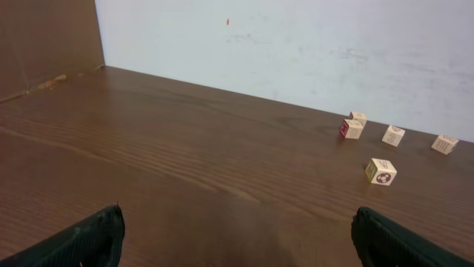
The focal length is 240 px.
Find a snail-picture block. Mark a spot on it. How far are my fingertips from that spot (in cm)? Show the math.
Where the fingertips would meet: at (236, 219), depth ≈ 9.5 cm
Snail-picture block: at (381, 171), depth ≈ 37.2 cm
Forward = object depth - fingertip depth = 37.2 - 9.5 = 27.7 cm
Right of the fingertips ≈ 22.3 cm
Down from the fingertips ≈ 2.5 cm
Distance = √(forward² + right² + down²) = √(27.7² + 22.3² + 2.5²) = 35.6 cm
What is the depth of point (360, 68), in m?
0.534
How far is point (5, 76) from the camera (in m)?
0.476
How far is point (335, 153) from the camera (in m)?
0.448
